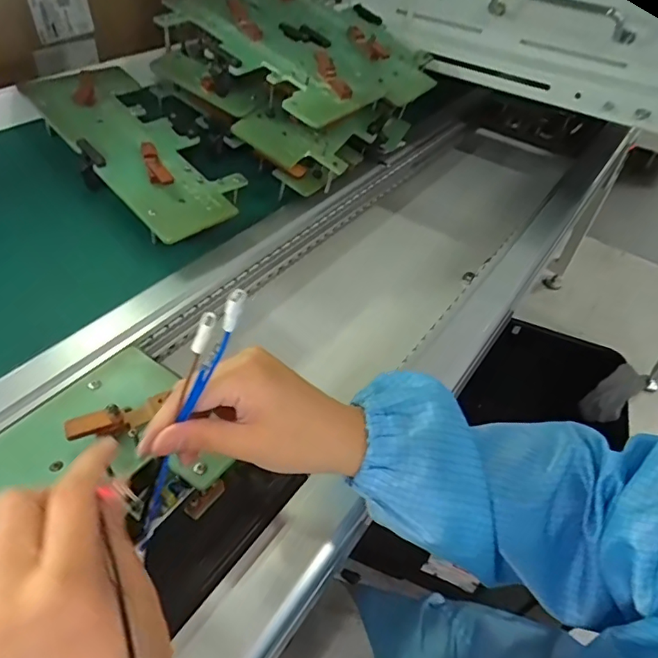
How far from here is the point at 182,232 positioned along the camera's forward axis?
52.0 centimetres

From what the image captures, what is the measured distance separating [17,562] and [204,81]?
54.8 cm

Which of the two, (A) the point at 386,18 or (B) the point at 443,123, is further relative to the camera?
(B) the point at 443,123

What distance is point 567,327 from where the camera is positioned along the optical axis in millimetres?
2177

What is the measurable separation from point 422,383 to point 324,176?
0.37 m

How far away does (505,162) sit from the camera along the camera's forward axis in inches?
43.85

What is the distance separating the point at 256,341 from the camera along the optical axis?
0.68m

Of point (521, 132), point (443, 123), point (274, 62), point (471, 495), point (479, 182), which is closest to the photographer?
point (471, 495)

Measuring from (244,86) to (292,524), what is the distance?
0.50 meters

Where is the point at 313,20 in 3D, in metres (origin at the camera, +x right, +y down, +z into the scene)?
(-0.021, -0.406, 0.661)

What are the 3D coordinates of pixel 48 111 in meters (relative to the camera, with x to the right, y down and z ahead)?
(-0.313, -0.244, 0.562)

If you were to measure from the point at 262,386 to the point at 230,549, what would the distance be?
0.439 ft

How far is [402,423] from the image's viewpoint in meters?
0.31

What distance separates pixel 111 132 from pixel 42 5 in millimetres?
441

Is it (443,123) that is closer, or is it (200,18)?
(200,18)

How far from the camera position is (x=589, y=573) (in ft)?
1.09

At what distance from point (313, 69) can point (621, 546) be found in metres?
0.56

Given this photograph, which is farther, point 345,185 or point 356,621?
point 345,185

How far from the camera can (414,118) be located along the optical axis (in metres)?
1.05

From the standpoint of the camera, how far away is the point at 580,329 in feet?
7.19

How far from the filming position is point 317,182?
618 millimetres

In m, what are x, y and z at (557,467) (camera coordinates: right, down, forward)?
(0.154, 0.093, 0.339)

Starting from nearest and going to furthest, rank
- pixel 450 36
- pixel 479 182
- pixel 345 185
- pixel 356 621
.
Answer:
pixel 356 621, pixel 345 185, pixel 450 36, pixel 479 182
